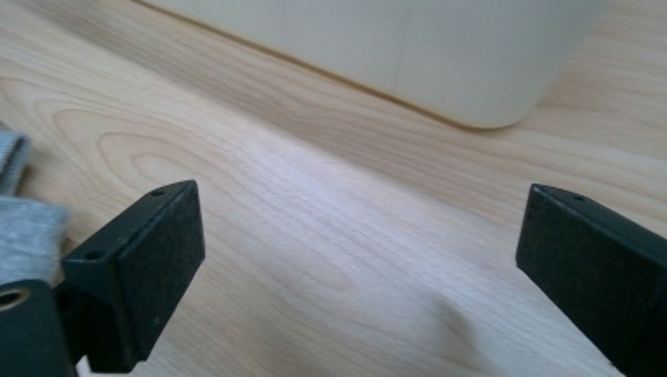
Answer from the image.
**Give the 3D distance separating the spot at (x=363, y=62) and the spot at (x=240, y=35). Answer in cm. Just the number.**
7.2

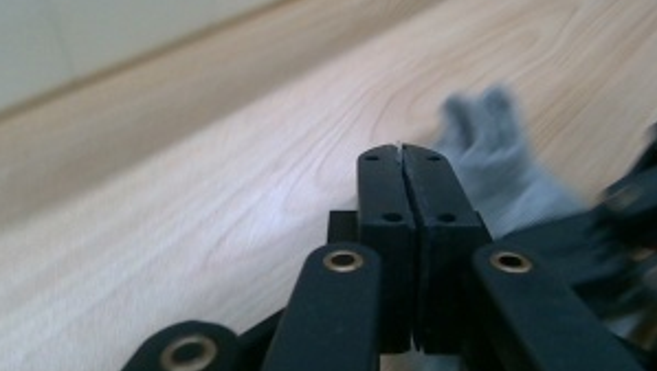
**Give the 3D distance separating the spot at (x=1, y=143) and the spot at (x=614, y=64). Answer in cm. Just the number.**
26.7

